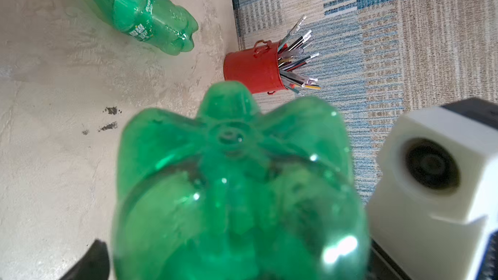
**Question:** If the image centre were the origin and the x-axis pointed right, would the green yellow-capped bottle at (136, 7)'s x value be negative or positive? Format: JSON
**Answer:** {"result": "negative"}

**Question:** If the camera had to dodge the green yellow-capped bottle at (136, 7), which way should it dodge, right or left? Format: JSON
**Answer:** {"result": "right"}

